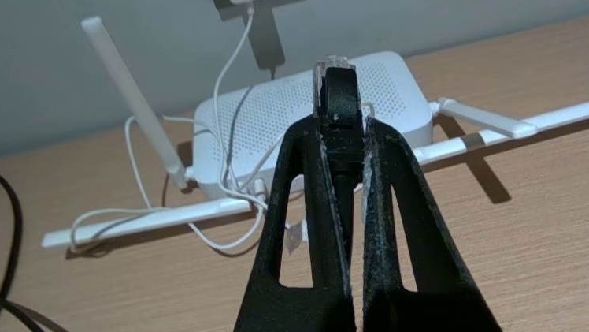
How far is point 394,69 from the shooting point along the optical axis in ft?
1.49

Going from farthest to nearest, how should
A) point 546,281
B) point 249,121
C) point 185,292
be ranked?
point 249,121 > point 185,292 > point 546,281

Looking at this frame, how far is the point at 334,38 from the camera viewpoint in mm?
502

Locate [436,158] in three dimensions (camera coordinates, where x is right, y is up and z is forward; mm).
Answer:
(108, 5, 389)

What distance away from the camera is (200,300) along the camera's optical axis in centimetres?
36.7

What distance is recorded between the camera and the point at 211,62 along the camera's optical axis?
0.51m

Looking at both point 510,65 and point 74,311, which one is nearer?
point 74,311

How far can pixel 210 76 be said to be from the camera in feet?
1.70

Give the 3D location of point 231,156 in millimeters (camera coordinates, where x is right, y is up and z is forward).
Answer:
(-53, 8, 424)

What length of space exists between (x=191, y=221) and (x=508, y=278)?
22.7cm

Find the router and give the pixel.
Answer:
(298, 110)

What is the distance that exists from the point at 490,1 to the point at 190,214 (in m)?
0.35

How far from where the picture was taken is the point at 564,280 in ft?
1.02

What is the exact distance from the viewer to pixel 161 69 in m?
0.51

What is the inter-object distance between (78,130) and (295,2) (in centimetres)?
26.7

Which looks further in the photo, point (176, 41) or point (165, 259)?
point (176, 41)

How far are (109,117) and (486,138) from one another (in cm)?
37.4

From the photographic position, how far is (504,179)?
379 millimetres
